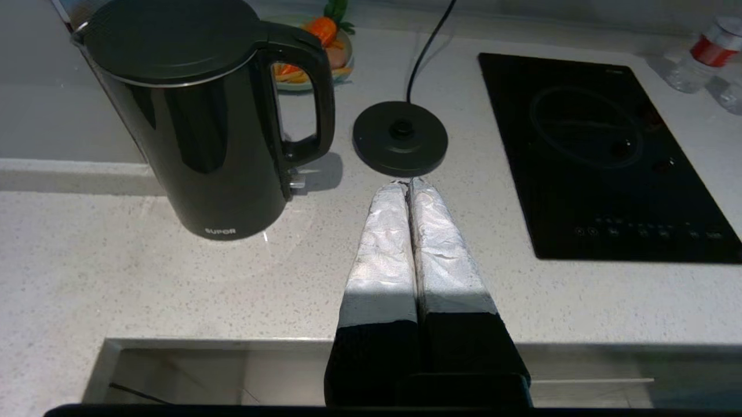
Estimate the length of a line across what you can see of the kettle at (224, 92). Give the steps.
Actual span ≈ 18.3 cm
Opposite edges: (137, 145), (315, 37)
Span in the image = √((315 − 137)² + (145 − 37)²) = 208 px
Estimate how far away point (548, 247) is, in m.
0.482
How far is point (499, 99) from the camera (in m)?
0.632
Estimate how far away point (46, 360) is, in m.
0.351
